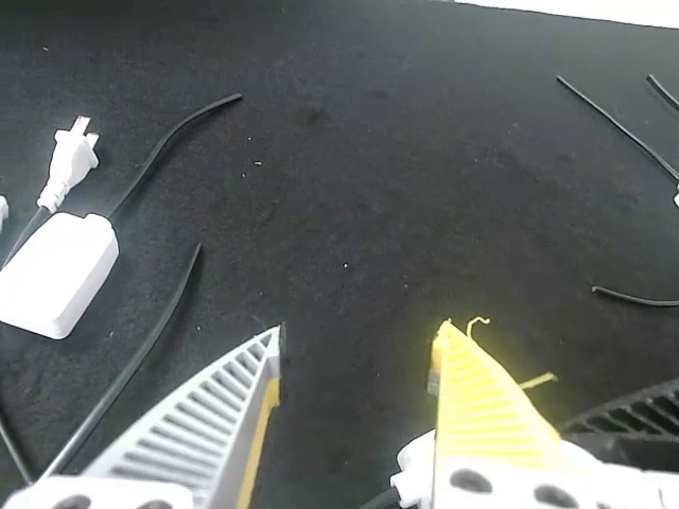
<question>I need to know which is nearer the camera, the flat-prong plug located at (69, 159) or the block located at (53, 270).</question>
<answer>the block</answer>
